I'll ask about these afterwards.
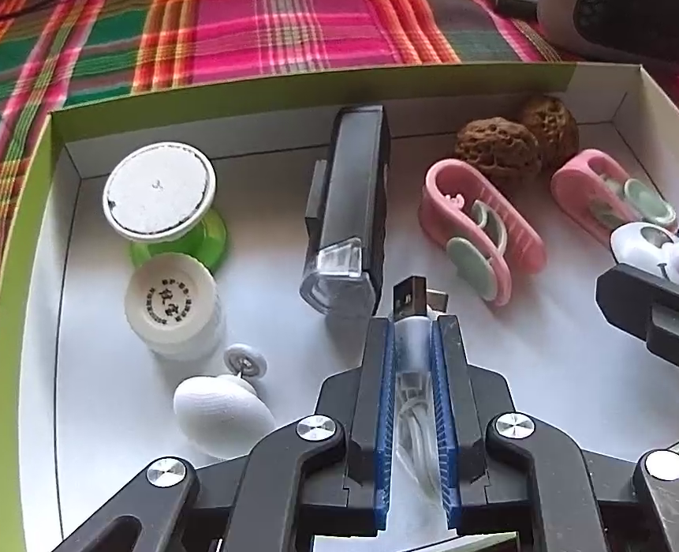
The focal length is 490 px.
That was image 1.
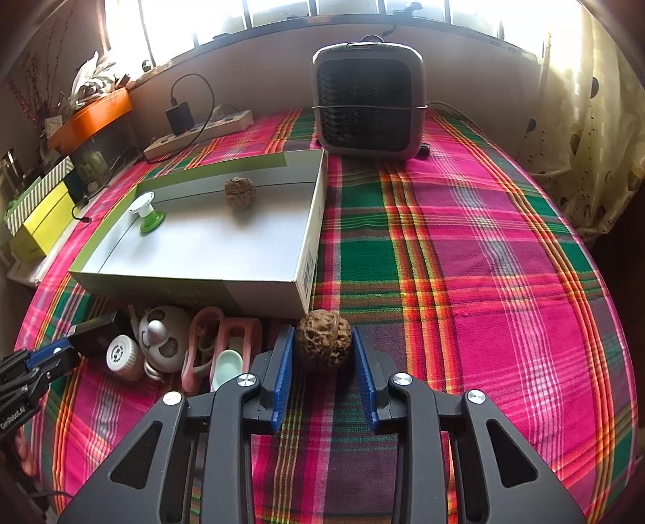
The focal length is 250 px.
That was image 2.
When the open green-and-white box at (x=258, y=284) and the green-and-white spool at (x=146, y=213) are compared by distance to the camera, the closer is the open green-and-white box.
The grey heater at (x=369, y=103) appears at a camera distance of 19.7 centimeters.
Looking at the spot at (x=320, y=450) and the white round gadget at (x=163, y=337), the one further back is the white round gadget at (x=163, y=337).
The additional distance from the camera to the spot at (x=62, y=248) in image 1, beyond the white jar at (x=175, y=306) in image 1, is 2.4 centimeters.
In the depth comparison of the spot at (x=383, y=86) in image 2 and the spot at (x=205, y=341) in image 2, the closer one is the spot at (x=205, y=341) in image 2.
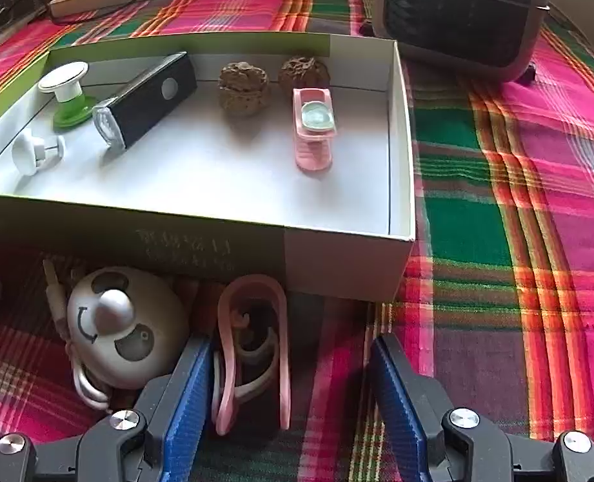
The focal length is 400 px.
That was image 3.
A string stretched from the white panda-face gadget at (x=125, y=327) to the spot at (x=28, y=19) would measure 60.2 centimeters.
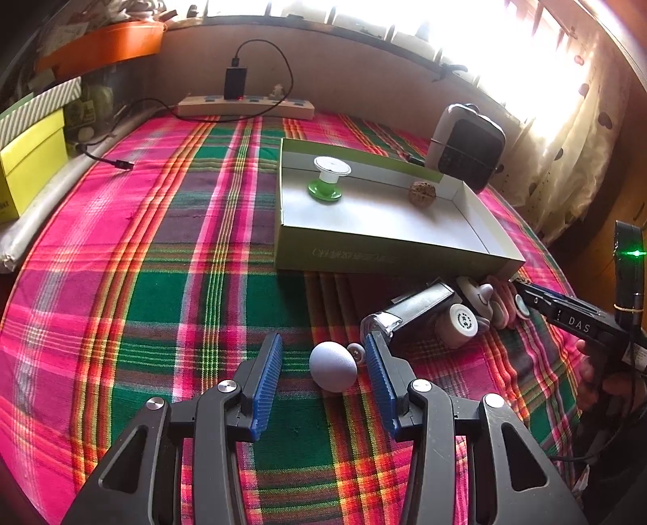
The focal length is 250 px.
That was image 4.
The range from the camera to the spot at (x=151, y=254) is 14.2 centimeters.
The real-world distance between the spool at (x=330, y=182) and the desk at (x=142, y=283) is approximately 17.1 centimeters.
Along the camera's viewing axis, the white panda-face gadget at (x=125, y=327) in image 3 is 11.0 centimeters out.
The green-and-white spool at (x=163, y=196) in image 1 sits 12.7 centimeters from the camera.
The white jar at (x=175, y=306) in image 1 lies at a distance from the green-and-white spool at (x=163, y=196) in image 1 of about 3.0 centimeters.
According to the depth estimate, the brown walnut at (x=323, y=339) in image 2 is 10.7 centimeters from the camera.
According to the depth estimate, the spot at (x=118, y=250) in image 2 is 20.7 centimeters from the camera.
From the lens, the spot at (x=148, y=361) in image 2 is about 11.3 centimeters away.
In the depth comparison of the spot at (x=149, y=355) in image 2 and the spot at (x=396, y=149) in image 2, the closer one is the spot at (x=149, y=355) in image 2.
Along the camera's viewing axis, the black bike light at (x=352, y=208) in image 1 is 13.3 centimeters out.
